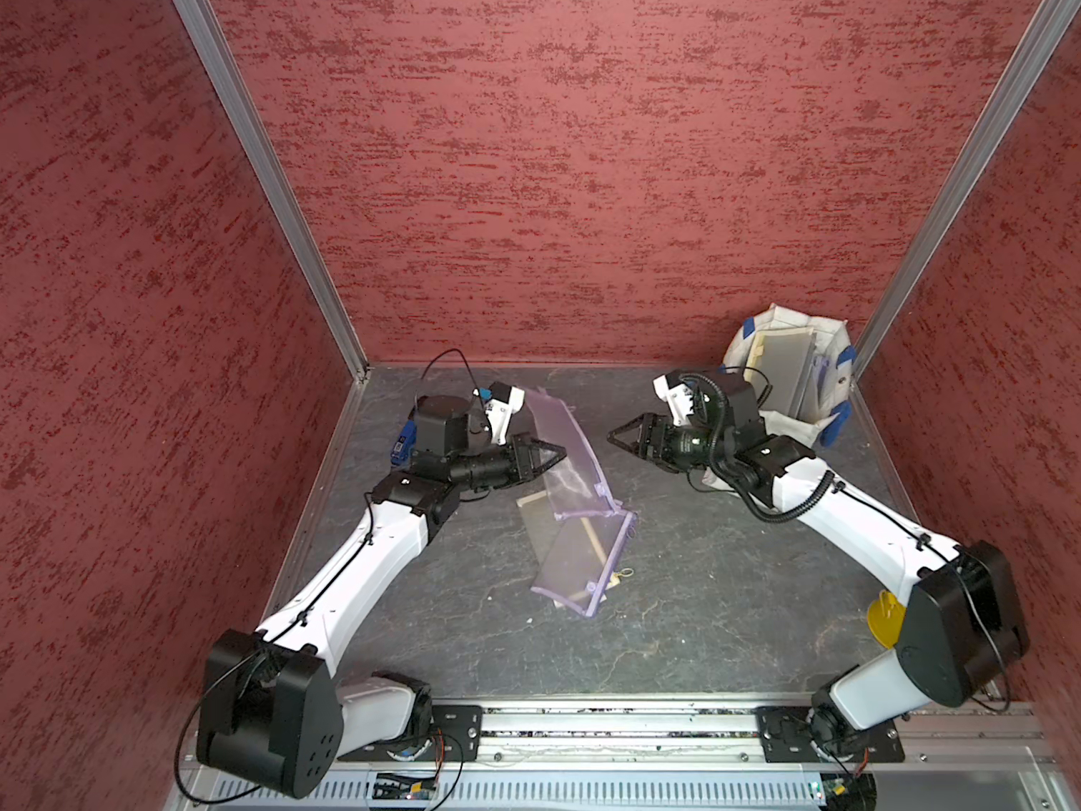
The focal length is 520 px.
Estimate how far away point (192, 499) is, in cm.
74.0
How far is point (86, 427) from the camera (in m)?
0.581
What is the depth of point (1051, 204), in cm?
74.9
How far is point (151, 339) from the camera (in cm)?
67.0
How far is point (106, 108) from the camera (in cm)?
60.7
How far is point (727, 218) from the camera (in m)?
0.967
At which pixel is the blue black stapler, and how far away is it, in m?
(405, 444), 1.046 m
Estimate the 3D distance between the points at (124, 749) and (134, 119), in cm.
77.5
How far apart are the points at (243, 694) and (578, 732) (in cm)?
49.0
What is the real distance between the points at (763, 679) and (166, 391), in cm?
96.0
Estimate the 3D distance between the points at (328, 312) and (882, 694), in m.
1.155
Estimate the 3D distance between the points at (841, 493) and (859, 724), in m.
0.304
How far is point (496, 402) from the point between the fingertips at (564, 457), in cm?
13.2
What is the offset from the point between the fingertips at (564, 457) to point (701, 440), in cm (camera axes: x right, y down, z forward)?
19.2, -2.8, -5.1
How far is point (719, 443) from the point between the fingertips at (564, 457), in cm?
23.2
